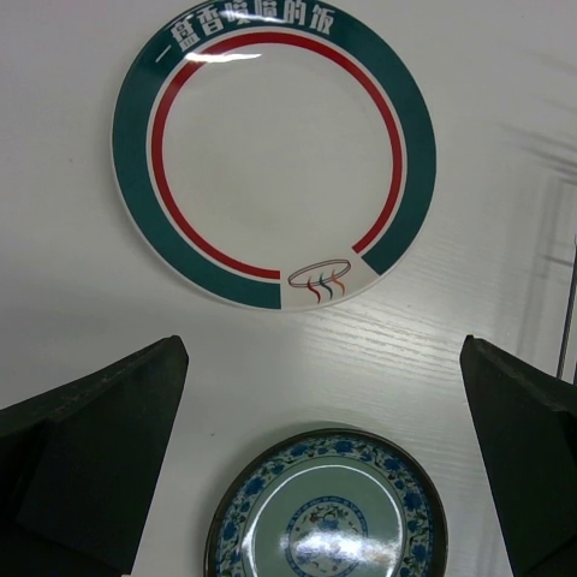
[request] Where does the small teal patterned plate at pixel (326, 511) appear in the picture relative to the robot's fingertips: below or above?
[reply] below
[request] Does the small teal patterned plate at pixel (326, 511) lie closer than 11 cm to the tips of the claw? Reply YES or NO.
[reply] NO
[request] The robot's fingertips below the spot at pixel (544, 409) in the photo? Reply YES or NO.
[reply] NO
